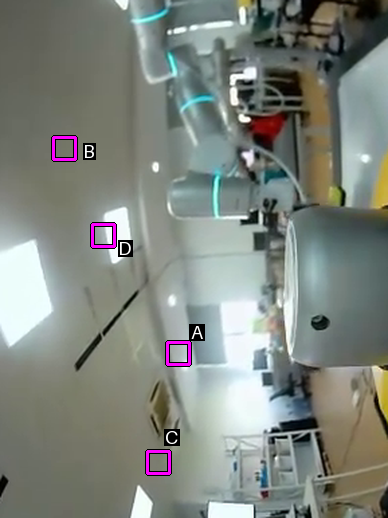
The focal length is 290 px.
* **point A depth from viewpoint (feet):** 16.5
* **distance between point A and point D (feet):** 9.3
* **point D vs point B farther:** point D
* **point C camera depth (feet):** 11.6
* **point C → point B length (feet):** 14.0
